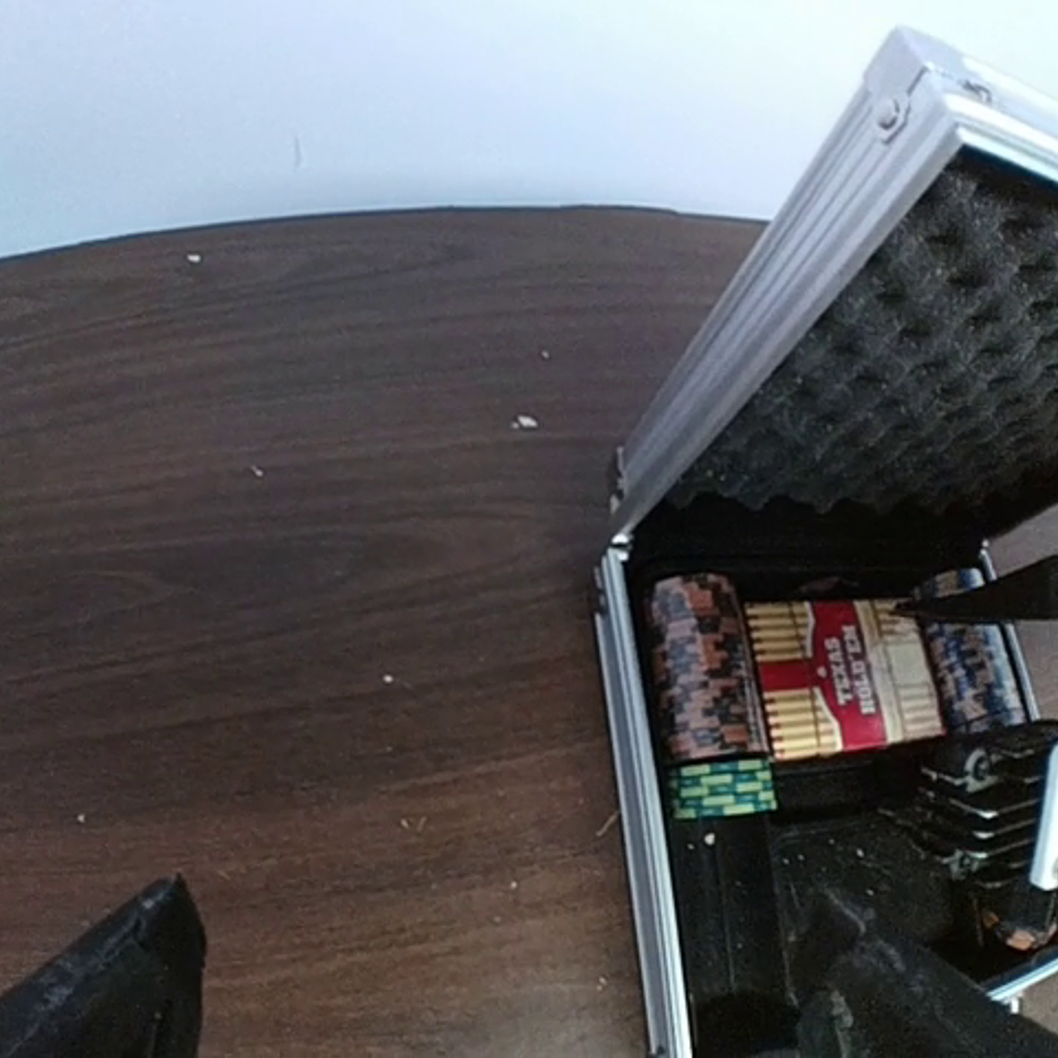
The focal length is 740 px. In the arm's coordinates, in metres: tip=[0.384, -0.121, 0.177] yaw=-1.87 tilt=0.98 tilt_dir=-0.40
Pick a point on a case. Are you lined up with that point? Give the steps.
Case: pixel (940, 347)
Going straight down, the gripper lands at: (426, 947)
Offset right in the image ≈ 0.129 m
Offset up in the image ≈ 0.142 m
Image right, in the arm's axes = (cos(yaw), sin(yaw)) = (cos(-1.87), sin(-1.87)) = (-0.295, -0.956)
Image up, in the arm's axes = (-sin(yaw), cos(yaw)) = (0.956, -0.295)
Move = offset right × image right + offset up × image up = 0.129 × (-0.295, -0.956) + 0.142 × (0.956, -0.295) = (0.098, -0.165) m
New position = tip + move = (0.384, -0.121) + (0.098, -0.165) = (0.482, -0.286) m
Distance to move = √(0.098² + (-0.165)²) = 0.192 m
Lined up (within 0.02 m)? 0.192 ≥ 0.02, so no
